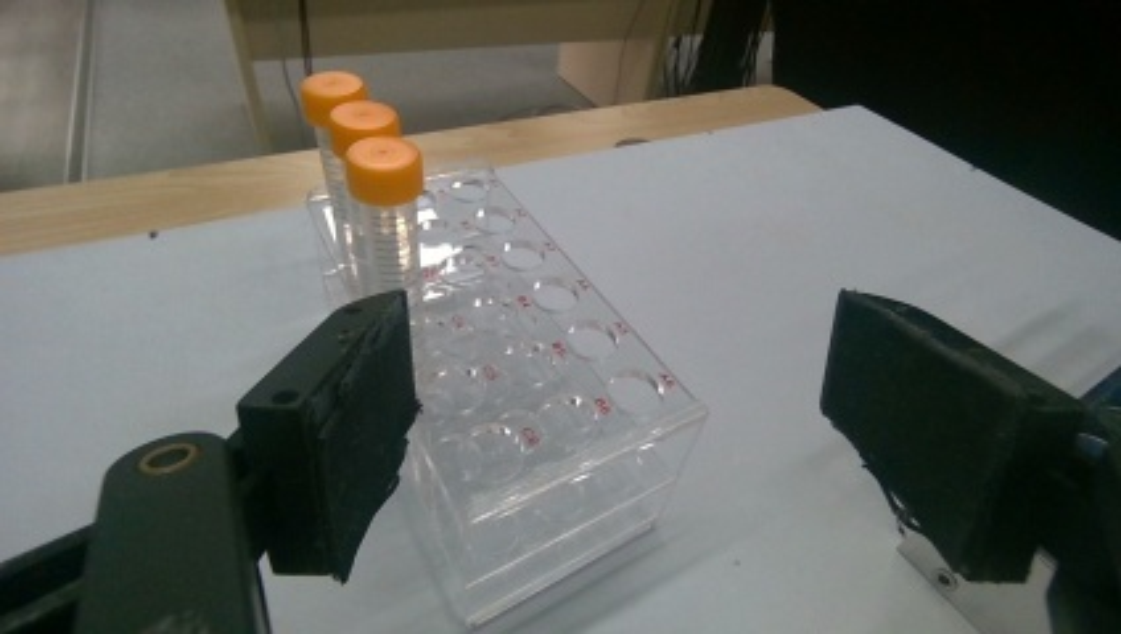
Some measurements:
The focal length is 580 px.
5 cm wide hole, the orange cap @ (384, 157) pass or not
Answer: Yes.
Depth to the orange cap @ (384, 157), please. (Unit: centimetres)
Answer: 15.7 cm.
